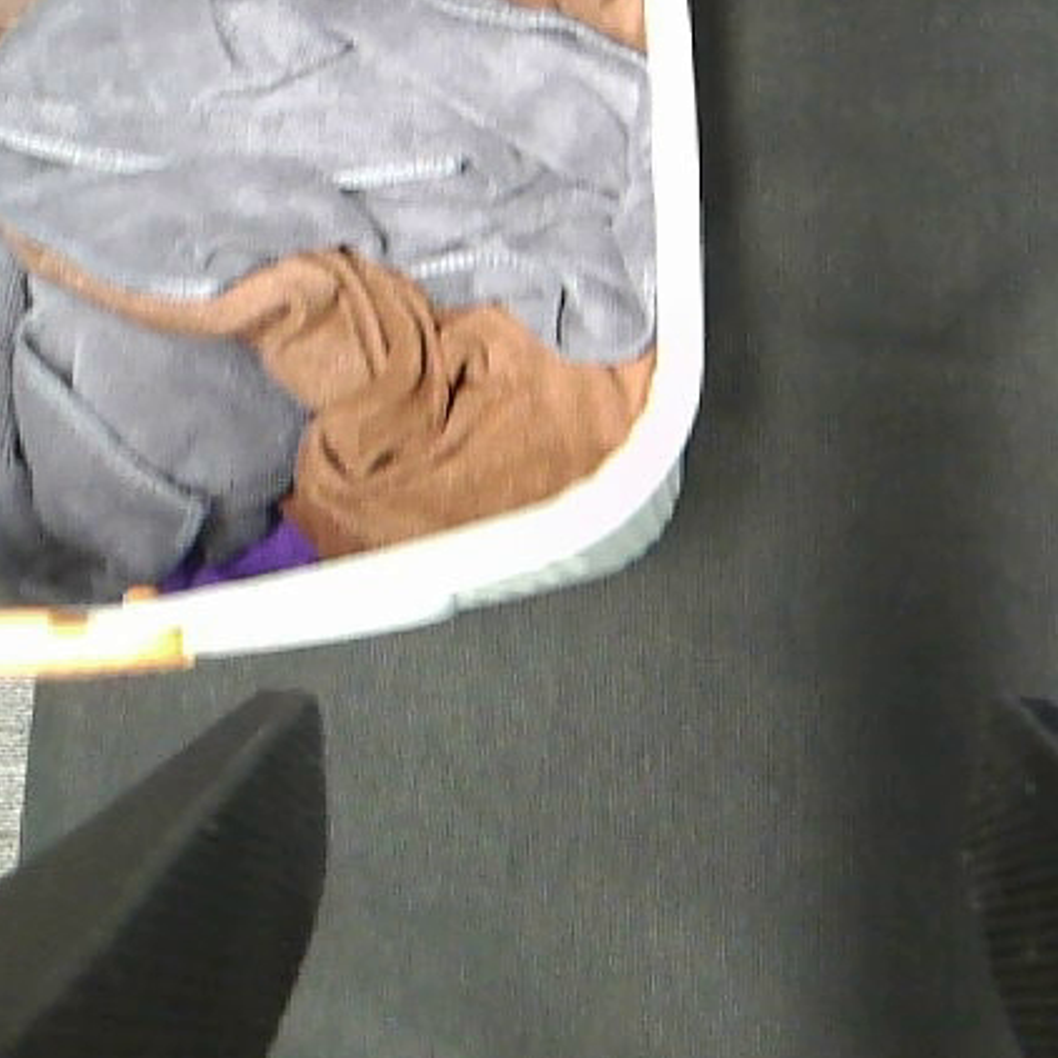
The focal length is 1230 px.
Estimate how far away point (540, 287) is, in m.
0.431
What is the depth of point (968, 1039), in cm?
41.5
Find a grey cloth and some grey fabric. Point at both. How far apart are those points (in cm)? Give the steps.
Grey cloth: pixel (121, 445), depth: about 40.1 cm
Grey fabric: pixel (1024, 445), depth: about 45.1 cm
Difference in the image plane: about 30.6 cm
Depth difference = 45.1 - 40.1 = 5.0 cm
Total distance = sqrt(difference in the image plane^2 + depth difference^2) = sqrt(30.6^2 + 5.0^2) = 31.0 cm
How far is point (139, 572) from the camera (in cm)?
40.6
